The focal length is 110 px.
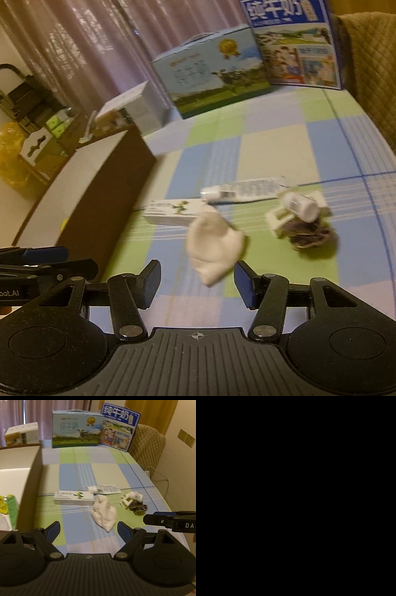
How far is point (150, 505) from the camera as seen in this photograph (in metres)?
0.416

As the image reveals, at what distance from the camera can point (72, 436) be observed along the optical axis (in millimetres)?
514

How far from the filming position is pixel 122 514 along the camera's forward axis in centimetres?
36.2

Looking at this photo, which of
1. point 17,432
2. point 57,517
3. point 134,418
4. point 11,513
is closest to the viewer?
point 11,513

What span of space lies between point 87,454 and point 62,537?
42.7 cm

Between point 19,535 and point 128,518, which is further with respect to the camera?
point 128,518

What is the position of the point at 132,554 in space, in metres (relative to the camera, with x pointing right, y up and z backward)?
(0.023, -0.036, -0.063)

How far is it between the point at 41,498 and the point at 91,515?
17.0cm

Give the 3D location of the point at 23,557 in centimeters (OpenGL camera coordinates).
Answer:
(-4.3, -3.5, -4.9)

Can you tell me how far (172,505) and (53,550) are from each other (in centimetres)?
105.7

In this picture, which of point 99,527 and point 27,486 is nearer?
point 27,486

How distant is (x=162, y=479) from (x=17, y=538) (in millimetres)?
1118

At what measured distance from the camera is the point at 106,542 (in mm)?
291

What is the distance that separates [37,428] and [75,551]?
530 mm

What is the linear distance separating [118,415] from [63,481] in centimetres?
47.4

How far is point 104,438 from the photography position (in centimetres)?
62.3

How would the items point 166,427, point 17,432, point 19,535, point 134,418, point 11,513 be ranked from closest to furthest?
point 19,535 → point 11,513 → point 17,432 → point 134,418 → point 166,427

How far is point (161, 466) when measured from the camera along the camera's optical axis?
0.920m

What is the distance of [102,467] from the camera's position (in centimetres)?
50.2

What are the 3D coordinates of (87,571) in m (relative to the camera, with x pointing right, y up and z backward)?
(-0.005, -0.038, -0.049)

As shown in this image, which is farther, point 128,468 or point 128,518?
point 128,468

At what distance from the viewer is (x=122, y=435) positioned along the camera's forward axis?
1.914 ft

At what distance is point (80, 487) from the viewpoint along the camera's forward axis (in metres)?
0.396
